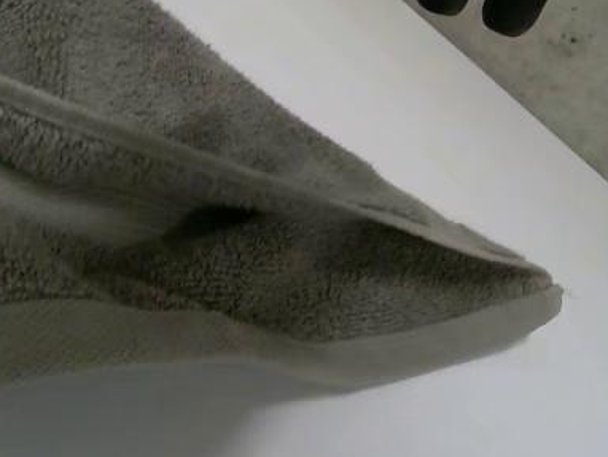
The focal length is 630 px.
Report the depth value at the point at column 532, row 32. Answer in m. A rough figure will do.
0.62 metres
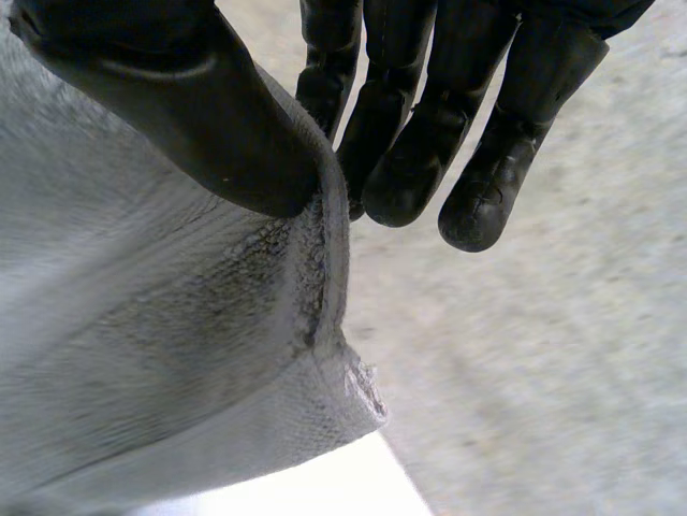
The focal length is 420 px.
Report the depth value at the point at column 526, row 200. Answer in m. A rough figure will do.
0.53 metres
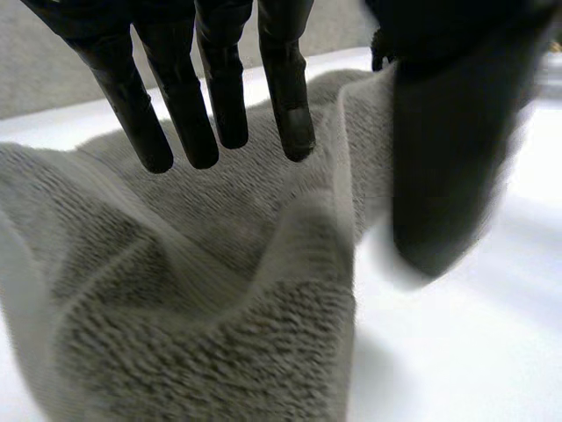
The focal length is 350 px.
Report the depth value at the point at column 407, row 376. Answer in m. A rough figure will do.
0.22 metres
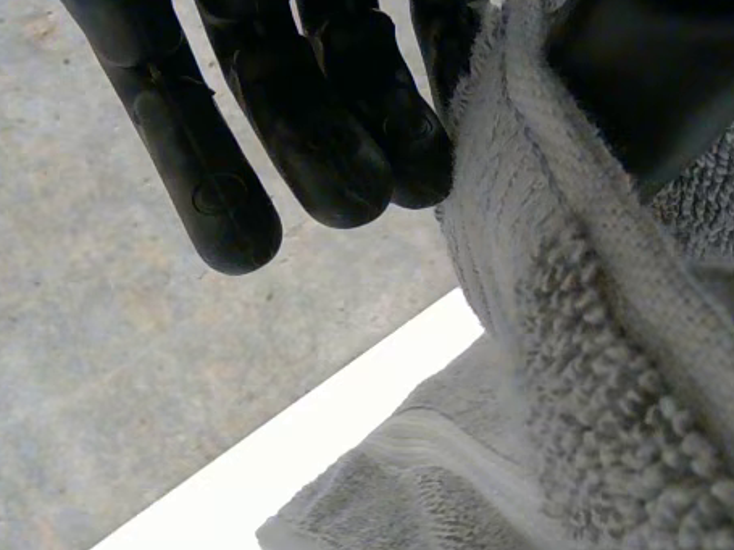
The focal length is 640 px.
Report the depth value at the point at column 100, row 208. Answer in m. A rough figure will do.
0.59 metres
